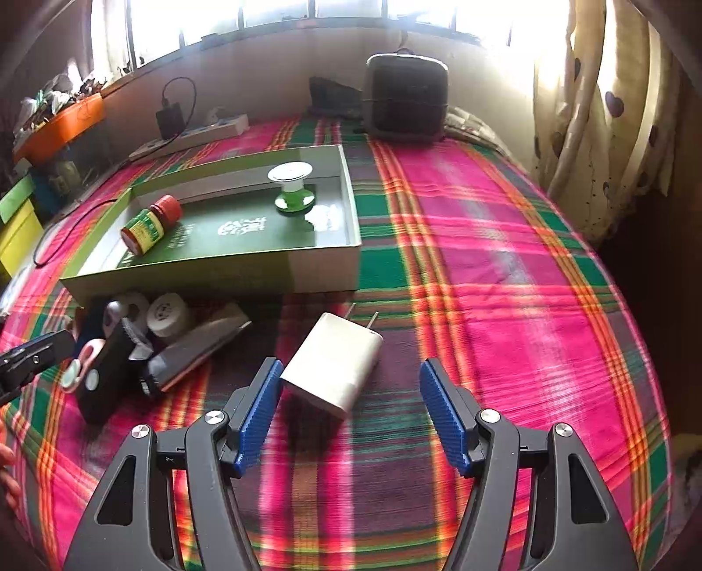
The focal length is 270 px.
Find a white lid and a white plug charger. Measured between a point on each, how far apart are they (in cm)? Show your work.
White lid: pixel (169, 316), depth ≈ 12.7 cm
White plug charger: pixel (330, 367), depth ≈ 10.8 cm
Offset across the image ≈ 9.5 cm
Depth offset = 12.7 - 10.8 = 1.9 cm
Straight-line distance = √(offset across the image² + depth offset²) = √(9.5² + 1.9²) = 9.7 cm
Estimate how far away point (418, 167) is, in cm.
27.9
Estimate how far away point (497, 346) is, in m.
0.136
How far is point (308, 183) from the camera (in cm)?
24.0
